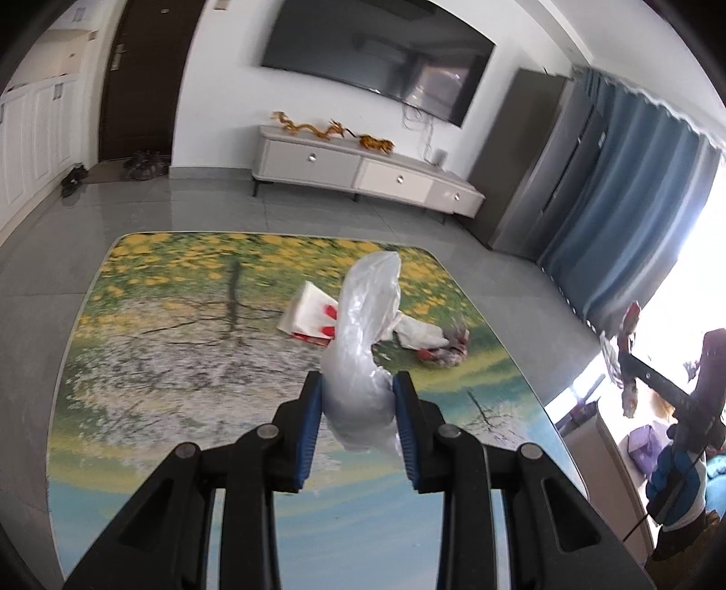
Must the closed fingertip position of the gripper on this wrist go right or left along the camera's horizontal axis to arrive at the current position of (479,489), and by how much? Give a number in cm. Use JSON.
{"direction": "right", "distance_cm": 3.0}

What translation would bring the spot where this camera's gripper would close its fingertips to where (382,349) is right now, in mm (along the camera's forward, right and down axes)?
(197, 27, 16)

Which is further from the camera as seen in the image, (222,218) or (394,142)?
(394,142)

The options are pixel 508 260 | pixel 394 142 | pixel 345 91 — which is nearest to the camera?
pixel 345 91

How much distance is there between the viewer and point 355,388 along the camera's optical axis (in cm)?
11.3

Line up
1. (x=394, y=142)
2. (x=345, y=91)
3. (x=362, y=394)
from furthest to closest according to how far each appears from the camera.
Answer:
(x=394, y=142) > (x=345, y=91) > (x=362, y=394)

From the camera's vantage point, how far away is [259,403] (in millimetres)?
231

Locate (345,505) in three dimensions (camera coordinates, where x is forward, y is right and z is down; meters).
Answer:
(0.185, -0.011, 0.162)

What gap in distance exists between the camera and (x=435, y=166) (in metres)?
2.066

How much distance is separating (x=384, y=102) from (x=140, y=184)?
175.3cm

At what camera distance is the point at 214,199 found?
136.1 cm

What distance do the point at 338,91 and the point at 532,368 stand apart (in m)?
1.996

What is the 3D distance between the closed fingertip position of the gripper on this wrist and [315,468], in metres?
0.129

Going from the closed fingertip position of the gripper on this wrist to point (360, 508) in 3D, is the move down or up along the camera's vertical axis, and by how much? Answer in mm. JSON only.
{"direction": "down", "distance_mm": 132}

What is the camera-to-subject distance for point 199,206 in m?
1.277

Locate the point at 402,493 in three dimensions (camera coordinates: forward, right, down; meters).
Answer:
(0.205, 0.038, 0.165)

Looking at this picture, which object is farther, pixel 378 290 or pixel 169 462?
pixel 378 290

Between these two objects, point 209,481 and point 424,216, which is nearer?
point 209,481

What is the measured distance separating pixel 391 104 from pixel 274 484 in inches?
84.24

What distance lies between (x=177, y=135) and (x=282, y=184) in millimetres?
853

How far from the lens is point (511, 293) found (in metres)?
1.697

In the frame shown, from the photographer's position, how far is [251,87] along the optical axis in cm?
122.4

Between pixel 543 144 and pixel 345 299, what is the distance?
7.609 ft

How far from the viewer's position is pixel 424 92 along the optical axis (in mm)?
1530

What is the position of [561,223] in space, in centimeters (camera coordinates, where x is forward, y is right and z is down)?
(214.8, 200.5, -82.4)

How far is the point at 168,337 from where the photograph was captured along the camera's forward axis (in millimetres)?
240

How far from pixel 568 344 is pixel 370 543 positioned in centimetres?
198.5
